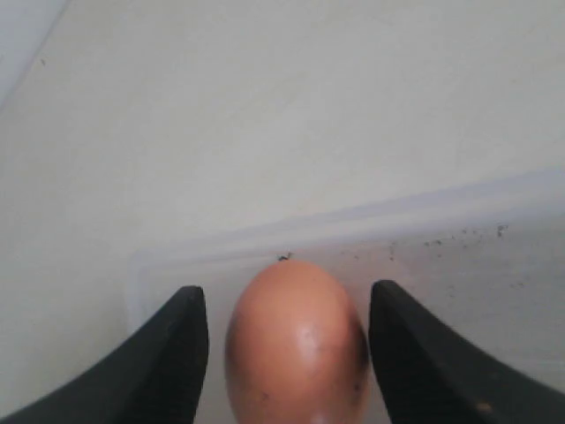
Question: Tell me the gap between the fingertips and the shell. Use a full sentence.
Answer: The distance from the fingertips to the shell is 1.6 centimeters.

